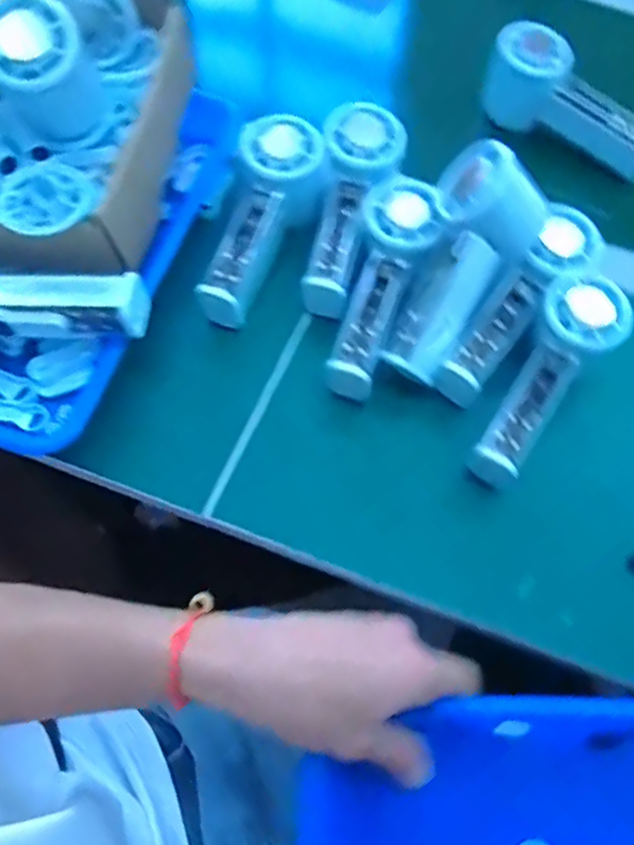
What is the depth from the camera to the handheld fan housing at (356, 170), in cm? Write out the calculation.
Opposite edges: (369, 102), (338, 319)
Physical size parallel to the image plane ≈ 16.2 cm
Size in pixels = √((369 - 338)² + (319 - 102)²) = 219 px
Focal length ≈ 620 px
Distance = focal length · physical size / size in pixels = 620 · 16.2 / 219 = 45.9 cm
